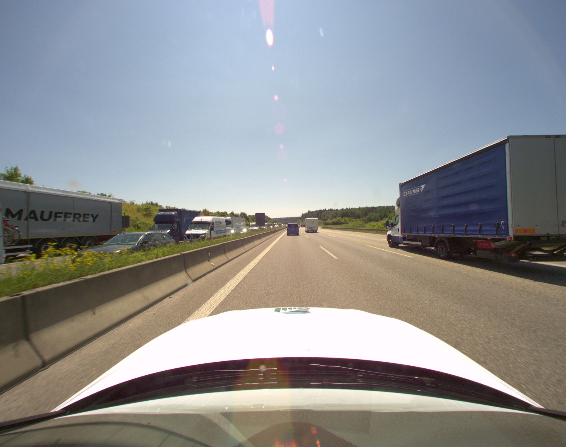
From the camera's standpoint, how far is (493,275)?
5.91m

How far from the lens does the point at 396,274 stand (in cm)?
628

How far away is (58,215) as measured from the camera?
1341cm

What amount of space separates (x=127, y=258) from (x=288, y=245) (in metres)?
12.4

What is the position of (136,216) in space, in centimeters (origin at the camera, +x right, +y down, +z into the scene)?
(-2588, -125, 3947)

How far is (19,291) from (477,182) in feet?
35.3

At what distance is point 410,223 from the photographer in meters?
11.4

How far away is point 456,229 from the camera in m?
8.14

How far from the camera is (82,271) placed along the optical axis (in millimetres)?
3238

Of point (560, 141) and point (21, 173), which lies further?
point (21, 173)

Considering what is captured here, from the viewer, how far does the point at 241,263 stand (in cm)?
870

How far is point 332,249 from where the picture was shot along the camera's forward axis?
42.7ft

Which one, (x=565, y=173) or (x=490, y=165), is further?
(x=490, y=165)

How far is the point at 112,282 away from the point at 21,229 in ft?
30.7

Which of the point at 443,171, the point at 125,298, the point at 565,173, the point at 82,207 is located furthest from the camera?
the point at 82,207

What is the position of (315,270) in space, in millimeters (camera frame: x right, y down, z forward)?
(1074, 1511, 7149)

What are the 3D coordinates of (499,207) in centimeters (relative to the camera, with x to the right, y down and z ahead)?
(655, -48, 644)

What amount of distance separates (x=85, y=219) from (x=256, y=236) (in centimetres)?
1164

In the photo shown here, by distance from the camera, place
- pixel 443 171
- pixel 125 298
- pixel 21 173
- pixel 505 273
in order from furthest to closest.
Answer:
1. pixel 21 173
2. pixel 443 171
3. pixel 505 273
4. pixel 125 298

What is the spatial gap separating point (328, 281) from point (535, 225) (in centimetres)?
550

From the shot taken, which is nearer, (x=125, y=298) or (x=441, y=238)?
(x=125, y=298)

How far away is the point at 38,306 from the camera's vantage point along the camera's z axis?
2605 millimetres

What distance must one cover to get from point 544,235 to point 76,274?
9.68 metres
